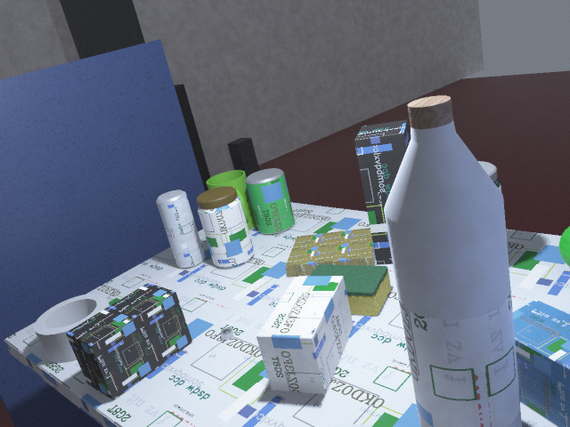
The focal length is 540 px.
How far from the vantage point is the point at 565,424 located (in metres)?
0.475

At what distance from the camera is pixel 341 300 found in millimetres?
660

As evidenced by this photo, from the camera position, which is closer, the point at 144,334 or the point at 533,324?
the point at 533,324

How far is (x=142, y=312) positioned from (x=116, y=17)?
223.1 cm

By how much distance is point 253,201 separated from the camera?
101.4cm

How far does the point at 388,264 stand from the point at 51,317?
20.21 inches

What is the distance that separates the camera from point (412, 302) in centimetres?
42.1

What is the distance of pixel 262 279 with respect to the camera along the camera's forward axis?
87.0 cm

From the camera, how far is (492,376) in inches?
16.74

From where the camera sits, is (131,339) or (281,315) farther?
(131,339)

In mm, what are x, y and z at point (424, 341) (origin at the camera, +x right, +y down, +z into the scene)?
(110, 101, 428)

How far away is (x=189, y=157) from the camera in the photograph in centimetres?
135.7

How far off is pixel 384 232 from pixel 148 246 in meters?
0.686

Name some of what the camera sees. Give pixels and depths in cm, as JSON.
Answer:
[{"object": "jar", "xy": [225, 227], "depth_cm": 90.2}, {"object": "bottle", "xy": [452, 277], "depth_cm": 39.1}, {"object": "box", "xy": [130, 339], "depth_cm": 67.3}]

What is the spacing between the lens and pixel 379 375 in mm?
599

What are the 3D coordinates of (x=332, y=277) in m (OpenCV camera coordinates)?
(0.059, 0.079, 0.672)

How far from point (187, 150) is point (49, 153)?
0.340 metres

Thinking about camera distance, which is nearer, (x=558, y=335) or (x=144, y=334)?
(x=558, y=335)
